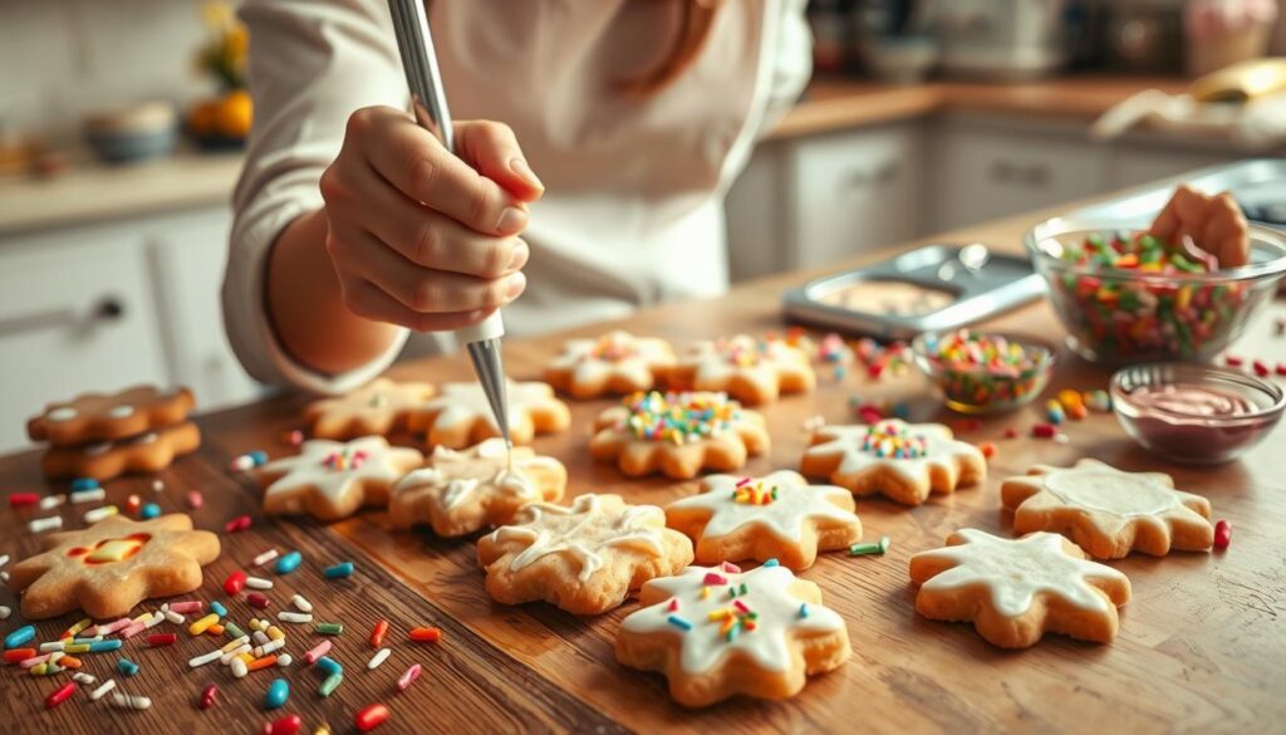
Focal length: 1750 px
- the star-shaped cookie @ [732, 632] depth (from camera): 72.0 centimetres
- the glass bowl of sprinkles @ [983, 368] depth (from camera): 97.2 centimetres
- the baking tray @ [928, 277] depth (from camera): 120.8 centimetres
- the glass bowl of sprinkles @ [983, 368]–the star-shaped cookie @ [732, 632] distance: 31.4 centimetres
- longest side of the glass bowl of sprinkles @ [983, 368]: 7.4 centimetres
